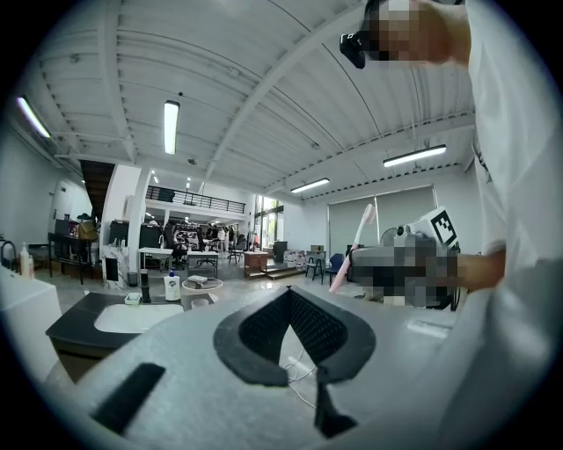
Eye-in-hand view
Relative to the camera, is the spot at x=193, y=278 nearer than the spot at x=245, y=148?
Yes
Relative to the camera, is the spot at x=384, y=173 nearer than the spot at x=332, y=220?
Yes
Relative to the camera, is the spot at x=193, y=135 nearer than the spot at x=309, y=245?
Yes
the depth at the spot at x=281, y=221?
545 cm
